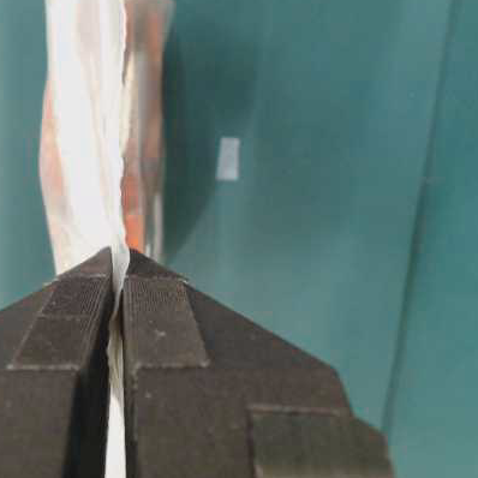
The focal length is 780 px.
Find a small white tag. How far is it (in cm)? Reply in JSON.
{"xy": [228, 159], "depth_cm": 33.8}
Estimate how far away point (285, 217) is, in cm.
34.8
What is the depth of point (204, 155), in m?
0.338
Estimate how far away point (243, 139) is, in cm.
33.5
